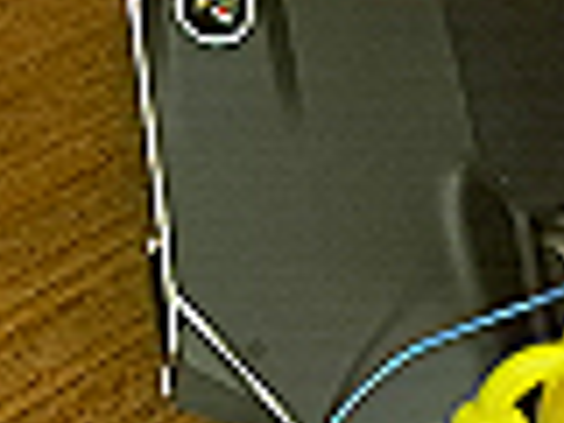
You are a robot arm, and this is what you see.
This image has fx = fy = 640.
> What is the true 3D distance from pixel 10,341 to pixel 546,356?
A. 9.8cm
B. 35.0cm
C. 66.0cm
D. 18.6cm
C
> Find the depth of pixel 257,38.
A. 23.8cm
B. 44.2cm
B
> What distance separates pixel 10,341 from the camera?
A. 17.7cm
B. 35.2cm
C. 8.9cm
D. 69.9cm
D
> need distance pixel 264,391 to pixel 45,102
A. 45.5cm
B. 65.7cm
A
> Which is the more distant of pixel 45,102 and pixel 250,363?
A. pixel 45,102
B. pixel 250,363
A
> What is the Euclidean distance between pixel 257,38 and pixel 250,363?
A. 21.5cm
B. 7.2cm
C. 4.2cm
D. 12.5cm
A
